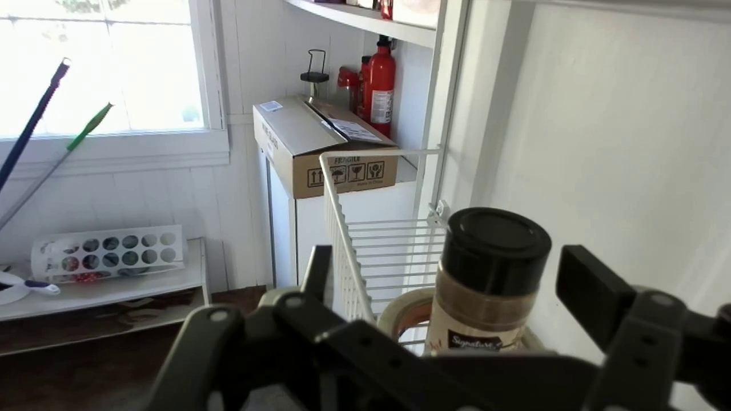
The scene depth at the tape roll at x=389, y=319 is 23.8 cm.
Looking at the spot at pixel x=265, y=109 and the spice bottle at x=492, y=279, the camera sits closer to the spice bottle at x=492, y=279.
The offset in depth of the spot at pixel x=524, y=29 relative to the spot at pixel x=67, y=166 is -105.6 cm.
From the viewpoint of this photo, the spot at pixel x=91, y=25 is 118.5 cm away.
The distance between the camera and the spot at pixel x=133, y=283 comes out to 141.3 cm.
